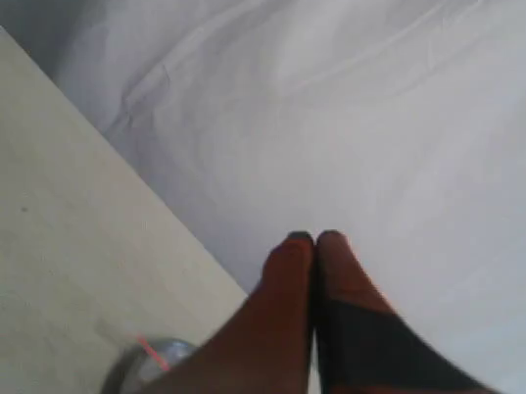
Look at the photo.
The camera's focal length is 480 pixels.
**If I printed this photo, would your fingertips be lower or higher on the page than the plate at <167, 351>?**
higher

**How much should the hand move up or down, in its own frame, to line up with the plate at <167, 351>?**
30.7 centimetres down

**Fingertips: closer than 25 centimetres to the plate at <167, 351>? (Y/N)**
N

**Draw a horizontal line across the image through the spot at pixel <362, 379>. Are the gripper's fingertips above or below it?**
above

